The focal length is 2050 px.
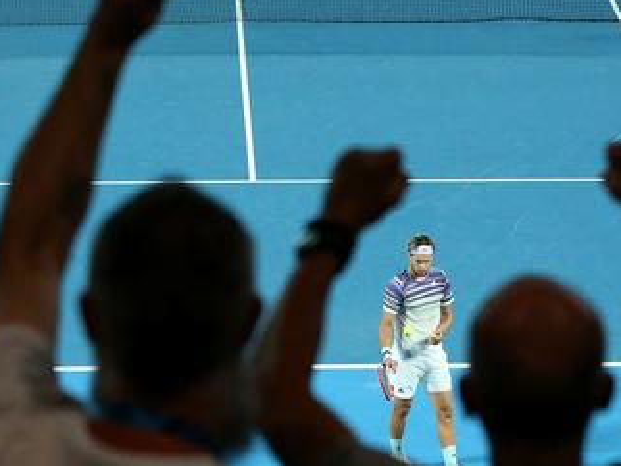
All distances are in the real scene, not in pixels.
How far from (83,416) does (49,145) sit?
612mm

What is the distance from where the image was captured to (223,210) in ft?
11.1

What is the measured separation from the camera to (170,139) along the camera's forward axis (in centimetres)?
2275

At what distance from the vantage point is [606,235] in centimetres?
2076

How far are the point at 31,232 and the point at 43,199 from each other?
6 cm

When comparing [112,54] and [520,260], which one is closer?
[112,54]

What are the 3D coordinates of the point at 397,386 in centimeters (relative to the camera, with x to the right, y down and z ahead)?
(68, 119, 1599)

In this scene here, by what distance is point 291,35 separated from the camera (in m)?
25.8

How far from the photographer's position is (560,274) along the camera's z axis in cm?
1987

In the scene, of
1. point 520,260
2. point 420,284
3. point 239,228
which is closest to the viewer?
point 239,228

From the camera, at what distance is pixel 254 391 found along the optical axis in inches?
133

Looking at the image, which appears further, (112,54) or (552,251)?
(552,251)

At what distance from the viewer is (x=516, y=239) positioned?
811 inches

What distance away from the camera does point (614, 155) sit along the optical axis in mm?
4198

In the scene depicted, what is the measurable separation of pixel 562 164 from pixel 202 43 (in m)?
5.35

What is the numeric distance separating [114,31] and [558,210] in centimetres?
1779

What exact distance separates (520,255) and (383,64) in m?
5.13

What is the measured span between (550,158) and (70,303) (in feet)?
19.6

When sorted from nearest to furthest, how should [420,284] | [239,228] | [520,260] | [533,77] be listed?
[239,228]
[420,284]
[520,260]
[533,77]

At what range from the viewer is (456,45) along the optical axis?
999 inches

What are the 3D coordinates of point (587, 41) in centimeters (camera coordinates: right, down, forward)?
(343, -237, 2545)

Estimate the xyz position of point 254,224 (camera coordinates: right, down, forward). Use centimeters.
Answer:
(-56, -9, 2073)
